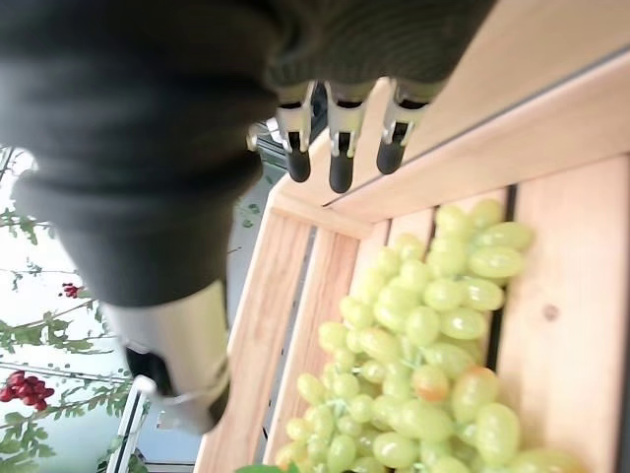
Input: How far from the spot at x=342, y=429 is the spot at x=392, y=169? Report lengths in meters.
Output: Estimated: 0.197 m.
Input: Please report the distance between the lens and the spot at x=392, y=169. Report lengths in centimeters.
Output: Its depth is about 15.9 cm.
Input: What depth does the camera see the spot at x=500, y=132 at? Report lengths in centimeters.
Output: About 17.0 cm.
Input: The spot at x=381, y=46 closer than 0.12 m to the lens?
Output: yes
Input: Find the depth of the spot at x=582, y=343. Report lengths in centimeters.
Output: It's roughly 15.5 cm from the lens.
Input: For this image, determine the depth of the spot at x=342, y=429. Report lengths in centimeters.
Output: Its depth is about 24.1 cm.
